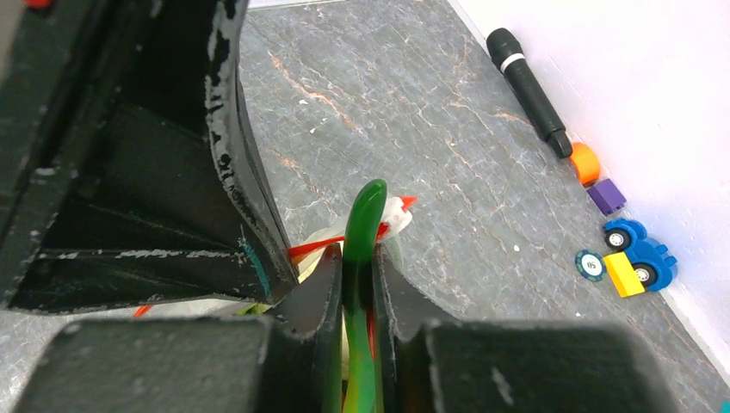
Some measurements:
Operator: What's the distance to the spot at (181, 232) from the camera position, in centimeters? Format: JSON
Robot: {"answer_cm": 9.8}
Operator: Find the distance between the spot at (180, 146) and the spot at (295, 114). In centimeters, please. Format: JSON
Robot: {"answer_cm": 41.2}
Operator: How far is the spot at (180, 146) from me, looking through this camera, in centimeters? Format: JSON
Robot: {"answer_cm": 7.9}
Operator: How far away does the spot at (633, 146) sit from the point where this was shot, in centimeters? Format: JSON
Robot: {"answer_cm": 46.7}
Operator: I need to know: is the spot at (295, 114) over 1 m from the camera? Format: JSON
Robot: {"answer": false}
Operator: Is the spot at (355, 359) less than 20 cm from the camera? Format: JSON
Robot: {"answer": true}
